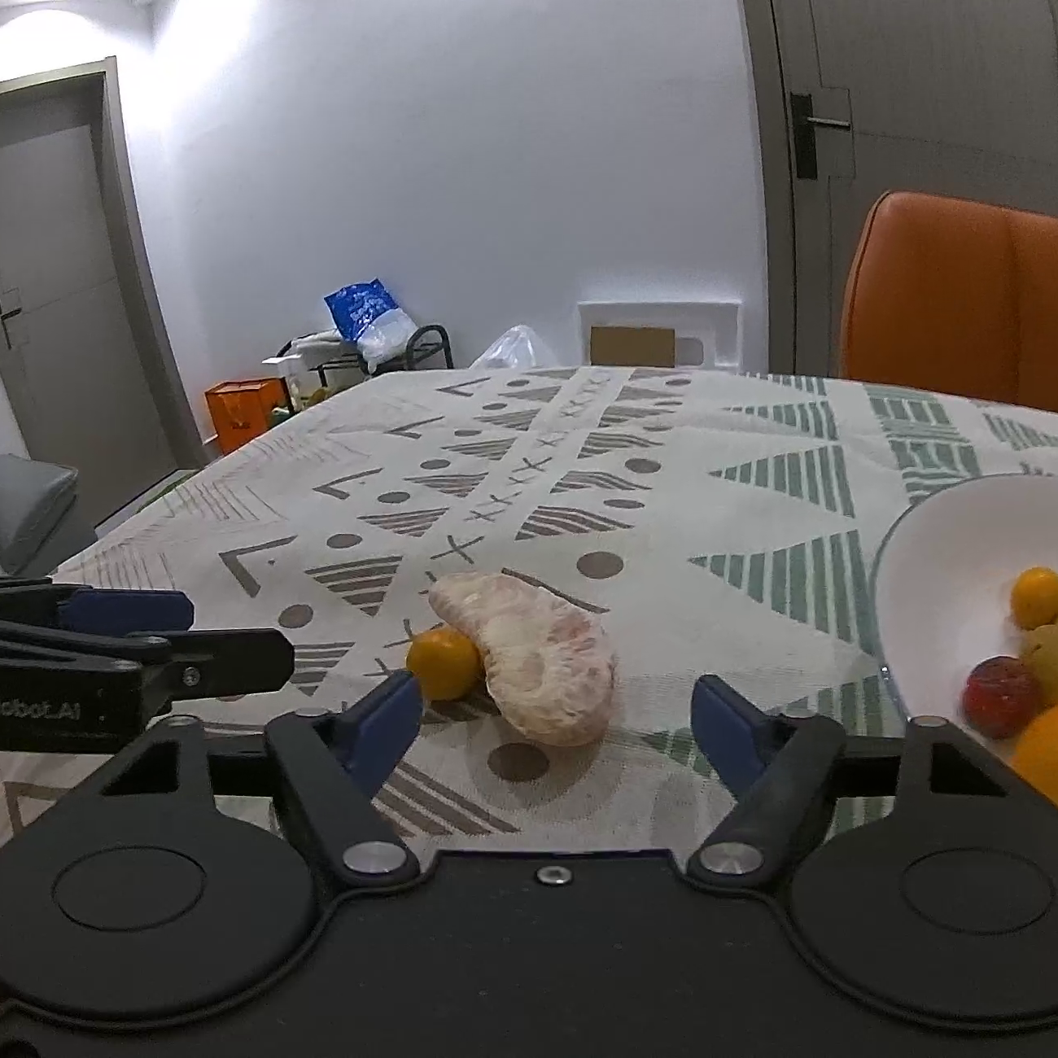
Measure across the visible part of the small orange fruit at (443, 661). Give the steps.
Physical size ≈ 2.6 cm
Endpoints: (427, 629), (463, 701)
Size in the image = √((463 - 427)² + (701 - 629)²) = 80 px
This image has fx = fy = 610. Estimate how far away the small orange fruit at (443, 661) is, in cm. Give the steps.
Distance from the camera = focal length · physical size / size in the image = 610 · 2.6 / 80 = 19.8 cm
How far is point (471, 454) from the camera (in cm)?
36.4
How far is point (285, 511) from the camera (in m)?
0.328
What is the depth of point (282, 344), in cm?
213.6
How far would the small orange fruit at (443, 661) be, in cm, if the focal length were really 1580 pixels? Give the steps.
Distance from the camera = focal length · physical size / size in the image = 1580 · 2.6 / 80 = 51.4 cm
